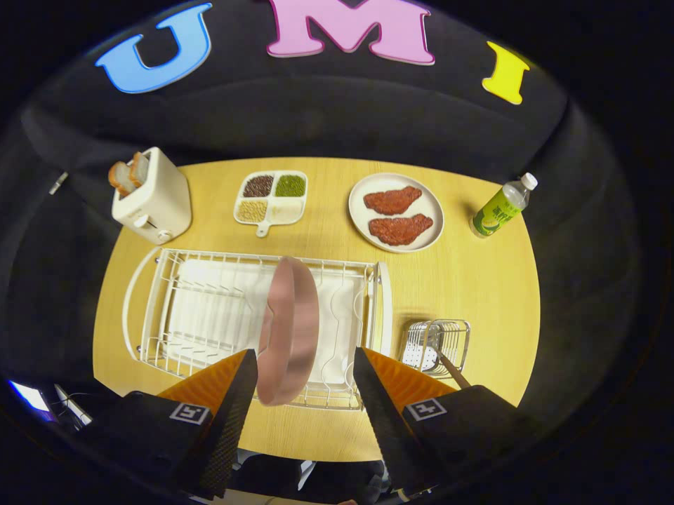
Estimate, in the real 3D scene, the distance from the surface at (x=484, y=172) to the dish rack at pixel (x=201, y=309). roughly 91.8 centimeters
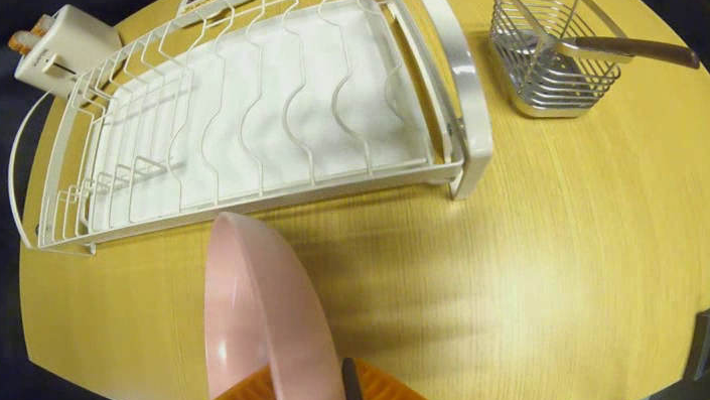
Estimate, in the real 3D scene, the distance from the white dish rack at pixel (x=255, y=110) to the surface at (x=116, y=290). roughly 26.2 centimeters
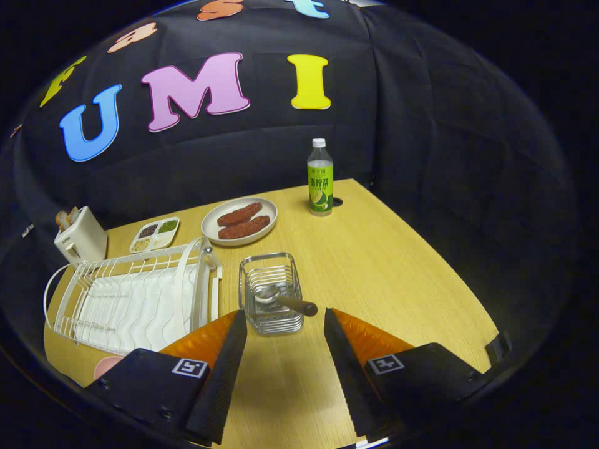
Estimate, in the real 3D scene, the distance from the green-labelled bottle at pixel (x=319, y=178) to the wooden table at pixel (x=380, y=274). roughly 26.9 centimeters
